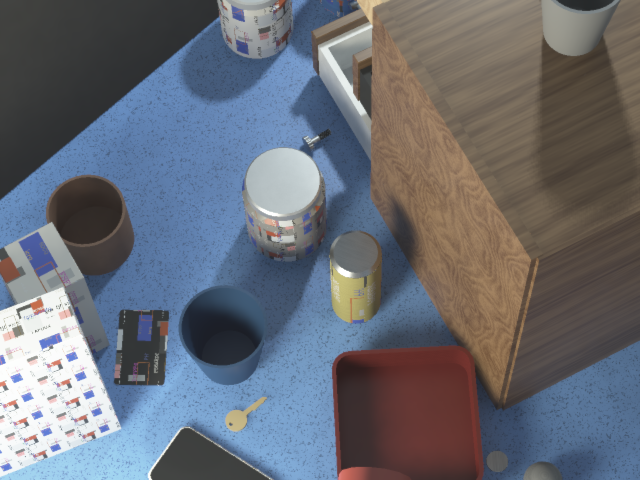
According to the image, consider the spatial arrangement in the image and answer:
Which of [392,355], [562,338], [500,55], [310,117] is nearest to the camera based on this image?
[500,55]

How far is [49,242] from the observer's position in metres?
1.660

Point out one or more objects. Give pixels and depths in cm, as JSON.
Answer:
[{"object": "bolt", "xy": [315, 140], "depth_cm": 189.5}, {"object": "coin", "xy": [497, 461], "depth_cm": 174.8}]

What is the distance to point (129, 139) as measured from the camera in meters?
1.916

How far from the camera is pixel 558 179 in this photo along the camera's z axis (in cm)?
144.3

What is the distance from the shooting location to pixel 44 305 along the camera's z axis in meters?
1.536

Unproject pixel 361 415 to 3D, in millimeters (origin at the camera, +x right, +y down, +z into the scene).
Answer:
(44, 185, 1771)

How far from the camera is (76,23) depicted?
2.105 metres

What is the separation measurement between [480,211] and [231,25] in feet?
1.716

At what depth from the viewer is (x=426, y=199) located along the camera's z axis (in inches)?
64.91

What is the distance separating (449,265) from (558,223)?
26.9cm

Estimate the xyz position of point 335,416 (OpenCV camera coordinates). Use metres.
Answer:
(0.016, 0.181, 1.728)

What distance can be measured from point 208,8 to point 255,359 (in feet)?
2.477

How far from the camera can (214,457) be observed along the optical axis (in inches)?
68.91

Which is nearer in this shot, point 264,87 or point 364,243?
point 364,243

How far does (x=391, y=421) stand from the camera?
1768 millimetres

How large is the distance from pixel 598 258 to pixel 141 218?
59.1 cm

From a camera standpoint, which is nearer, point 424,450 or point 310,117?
point 424,450
